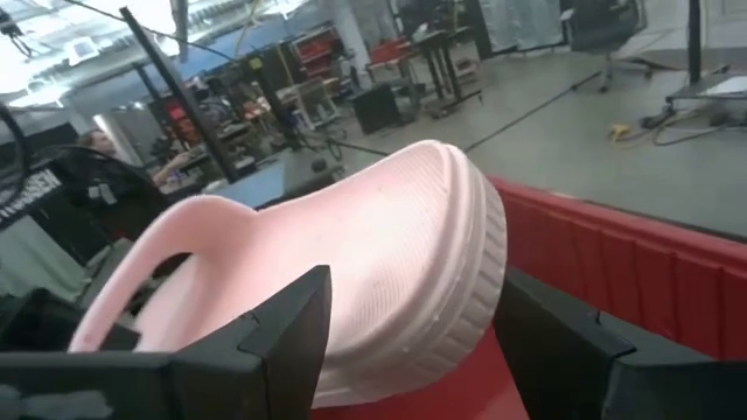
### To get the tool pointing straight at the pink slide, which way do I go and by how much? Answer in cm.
0.2 left / 0.2 down

